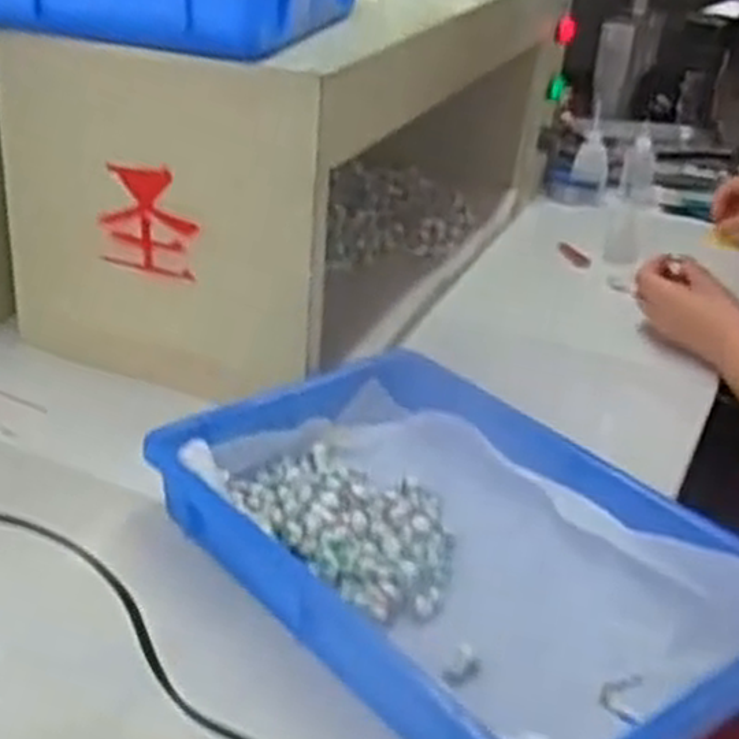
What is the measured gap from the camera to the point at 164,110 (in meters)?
0.875

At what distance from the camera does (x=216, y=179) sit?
0.907 m

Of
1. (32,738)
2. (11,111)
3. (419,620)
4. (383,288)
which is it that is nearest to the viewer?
(32,738)

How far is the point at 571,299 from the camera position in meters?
1.151

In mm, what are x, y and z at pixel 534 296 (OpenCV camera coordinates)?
(174, -78, 1154)

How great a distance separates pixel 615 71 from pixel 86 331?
1042mm

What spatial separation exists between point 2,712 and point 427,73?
589 mm

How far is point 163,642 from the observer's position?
24.33 inches

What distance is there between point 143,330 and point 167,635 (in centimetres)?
38.2

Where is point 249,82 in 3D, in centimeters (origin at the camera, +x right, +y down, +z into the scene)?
(-9.8, -23.5, 87.2)

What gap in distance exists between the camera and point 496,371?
3.830ft

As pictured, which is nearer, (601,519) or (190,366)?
(601,519)

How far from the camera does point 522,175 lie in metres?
1.284

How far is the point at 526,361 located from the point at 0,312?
0.548 meters

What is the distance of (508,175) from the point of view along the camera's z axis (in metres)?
1.284

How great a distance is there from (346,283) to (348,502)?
38.5 cm

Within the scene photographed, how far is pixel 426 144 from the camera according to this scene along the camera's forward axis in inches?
50.91

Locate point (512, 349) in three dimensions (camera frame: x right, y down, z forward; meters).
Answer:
(0.153, -0.021, 1.163)

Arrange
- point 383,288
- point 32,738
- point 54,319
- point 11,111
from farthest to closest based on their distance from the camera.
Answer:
point 383,288 → point 54,319 → point 11,111 → point 32,738

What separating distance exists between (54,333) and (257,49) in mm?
339

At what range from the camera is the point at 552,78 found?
49.39 inches

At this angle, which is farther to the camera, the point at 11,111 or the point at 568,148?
the point at 568,148

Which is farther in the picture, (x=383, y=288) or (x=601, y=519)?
(x=383, y=288)
